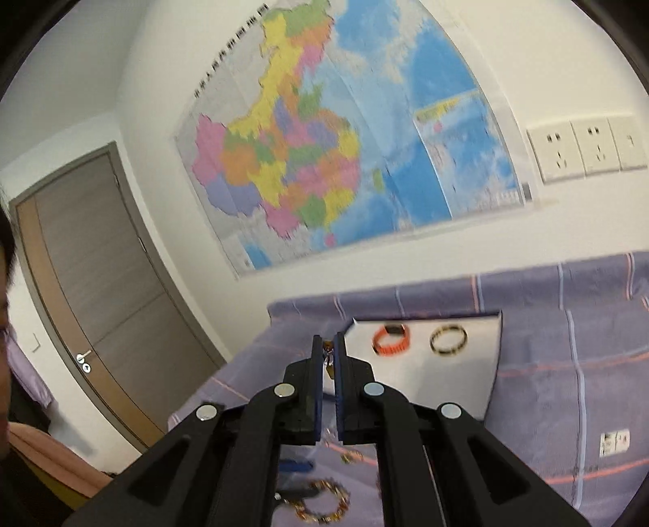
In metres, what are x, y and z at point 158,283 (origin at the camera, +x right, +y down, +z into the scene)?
(-1.052, 0.017, 1.309)

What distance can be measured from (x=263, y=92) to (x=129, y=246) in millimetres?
1320

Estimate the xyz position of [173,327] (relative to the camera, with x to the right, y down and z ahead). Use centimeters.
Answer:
(-96.8, 29.7, 135.4)

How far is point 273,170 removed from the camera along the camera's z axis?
0.553 meters

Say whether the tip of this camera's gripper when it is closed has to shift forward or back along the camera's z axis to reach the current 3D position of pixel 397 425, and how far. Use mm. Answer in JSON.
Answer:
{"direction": "back", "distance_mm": 71}

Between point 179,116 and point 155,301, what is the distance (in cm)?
110.9

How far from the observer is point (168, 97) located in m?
0.620

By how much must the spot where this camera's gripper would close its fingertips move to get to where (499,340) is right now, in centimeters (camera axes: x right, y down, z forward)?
(23.5, 4.5, 14.1)

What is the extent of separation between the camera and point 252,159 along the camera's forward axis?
568 mm

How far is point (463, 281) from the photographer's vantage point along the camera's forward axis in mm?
410

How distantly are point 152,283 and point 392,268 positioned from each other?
56.79 inches

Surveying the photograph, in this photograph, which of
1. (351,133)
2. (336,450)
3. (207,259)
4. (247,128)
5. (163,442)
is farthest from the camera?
(207,259)

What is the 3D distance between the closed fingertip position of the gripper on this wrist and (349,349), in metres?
0.356

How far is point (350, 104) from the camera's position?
368 millimetres

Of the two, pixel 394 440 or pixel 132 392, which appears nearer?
pixel 394 440

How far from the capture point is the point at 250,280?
87.9 centimetres

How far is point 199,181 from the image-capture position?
75.9cm

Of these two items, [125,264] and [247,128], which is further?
[125,264]

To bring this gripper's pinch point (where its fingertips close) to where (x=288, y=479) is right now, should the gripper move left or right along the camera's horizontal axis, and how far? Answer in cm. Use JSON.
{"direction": "left", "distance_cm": 5.1}

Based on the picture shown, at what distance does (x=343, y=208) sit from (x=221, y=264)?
2.141ft

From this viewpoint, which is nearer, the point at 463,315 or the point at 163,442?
the point at 163,442

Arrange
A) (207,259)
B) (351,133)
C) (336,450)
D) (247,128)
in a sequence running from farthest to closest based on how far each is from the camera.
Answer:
1. (207,259)
2. (247,128)
3. (351,133)
4. (336,450)

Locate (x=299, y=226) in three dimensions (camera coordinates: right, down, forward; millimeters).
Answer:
(-64, -134, 600)

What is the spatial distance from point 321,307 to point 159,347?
4.088 ft

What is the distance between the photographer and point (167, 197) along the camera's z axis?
0.981m

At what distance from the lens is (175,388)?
51.05 inches

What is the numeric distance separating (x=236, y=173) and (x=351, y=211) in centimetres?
37.4
